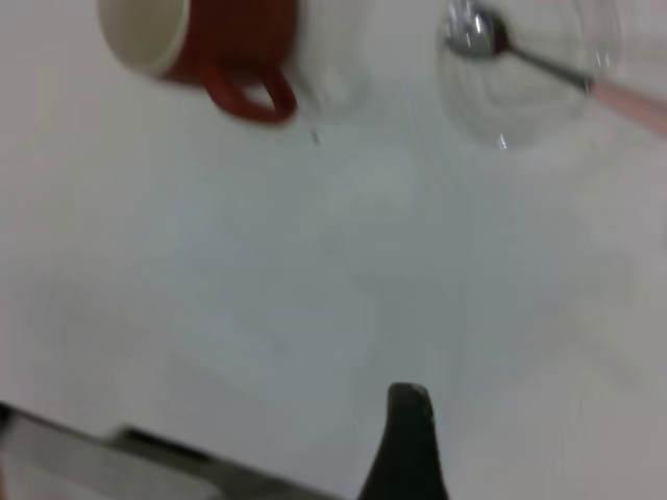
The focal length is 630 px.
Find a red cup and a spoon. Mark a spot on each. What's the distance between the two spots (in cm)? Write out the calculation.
Red cup: at (225, 46), depth ≈ 34.5 cm
Spoon: at (475, 33), depth ≈ 33.0 cm
Offset in the image plane ≈ 13.2 cm
Depth offset = 34.5 - 33.0 = 1.5 cm
Straight-line distance = sqrt(offset in the image plane^2 + depth offset^2) = sqrt(13.2^2 + 1.5^2) = 13.3 cm
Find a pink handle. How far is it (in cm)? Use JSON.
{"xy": [638, 106], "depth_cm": 25.9}
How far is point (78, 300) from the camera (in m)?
0.603
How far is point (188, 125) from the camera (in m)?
0.472
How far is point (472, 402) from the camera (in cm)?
37.2
